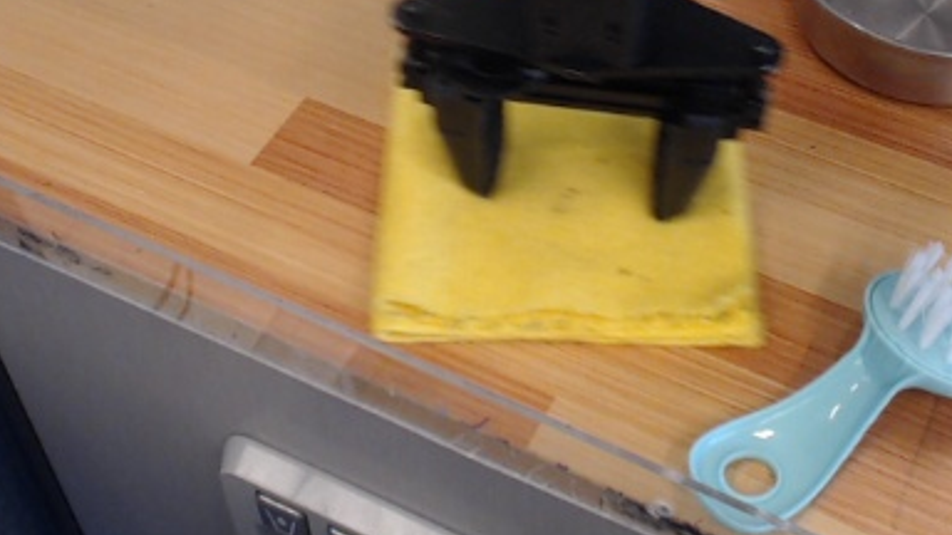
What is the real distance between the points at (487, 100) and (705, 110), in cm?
5.8
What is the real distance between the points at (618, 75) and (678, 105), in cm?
1.9
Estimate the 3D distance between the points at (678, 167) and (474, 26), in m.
0.070
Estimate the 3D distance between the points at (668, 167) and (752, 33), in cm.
4.6
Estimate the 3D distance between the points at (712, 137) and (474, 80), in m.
0.066
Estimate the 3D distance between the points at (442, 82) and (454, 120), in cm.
1.3
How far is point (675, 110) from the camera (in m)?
0.405
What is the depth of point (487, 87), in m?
0.407
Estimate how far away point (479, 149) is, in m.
0.421
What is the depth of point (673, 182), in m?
0.422
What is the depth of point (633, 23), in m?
0.377
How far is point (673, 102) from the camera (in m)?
0.406
